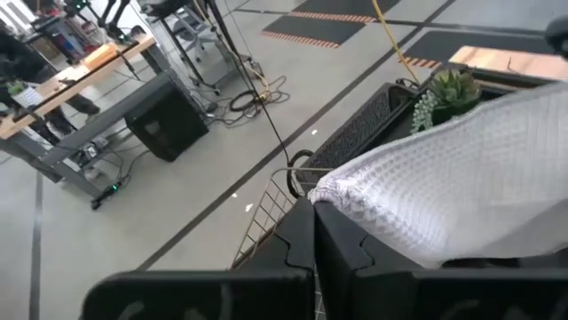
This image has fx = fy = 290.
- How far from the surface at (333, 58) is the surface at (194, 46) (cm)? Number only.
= 176.6
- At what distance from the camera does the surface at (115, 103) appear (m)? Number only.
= 2.208
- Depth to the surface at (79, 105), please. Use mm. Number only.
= 2742
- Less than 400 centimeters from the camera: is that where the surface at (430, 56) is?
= Yes
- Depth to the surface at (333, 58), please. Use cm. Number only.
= 269.5
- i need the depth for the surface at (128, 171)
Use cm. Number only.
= 262.8
